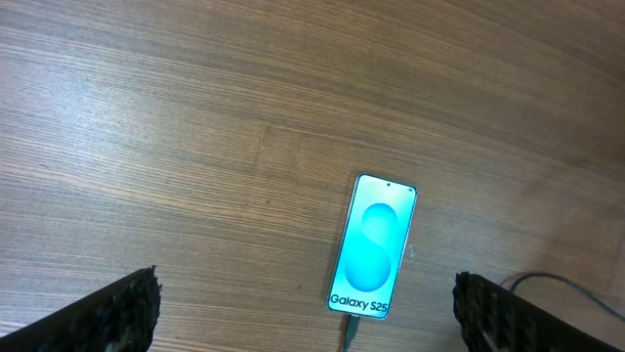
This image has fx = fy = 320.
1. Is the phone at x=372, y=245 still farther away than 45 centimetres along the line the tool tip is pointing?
no
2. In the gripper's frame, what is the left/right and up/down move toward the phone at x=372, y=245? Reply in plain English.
It's 6.3 centimetres to the right and 14.0 centimetres down.
